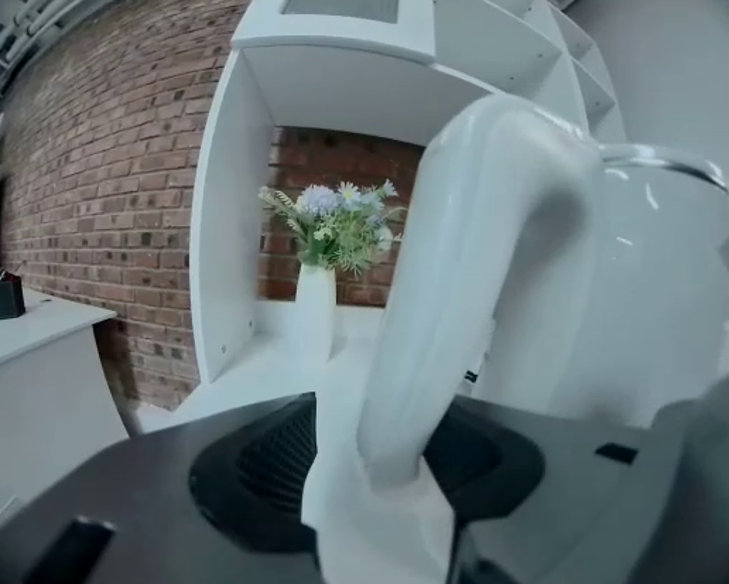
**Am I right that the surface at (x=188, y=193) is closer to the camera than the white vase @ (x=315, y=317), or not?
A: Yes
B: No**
B

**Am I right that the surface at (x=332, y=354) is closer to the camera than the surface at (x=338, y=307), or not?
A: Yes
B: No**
A

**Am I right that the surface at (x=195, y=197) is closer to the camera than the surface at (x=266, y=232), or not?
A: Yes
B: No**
A

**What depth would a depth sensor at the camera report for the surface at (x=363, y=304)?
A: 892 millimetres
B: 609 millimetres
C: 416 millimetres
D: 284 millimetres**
B

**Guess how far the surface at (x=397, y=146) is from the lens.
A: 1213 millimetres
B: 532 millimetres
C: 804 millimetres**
B

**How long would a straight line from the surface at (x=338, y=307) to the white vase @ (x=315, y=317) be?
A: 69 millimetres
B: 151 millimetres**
B

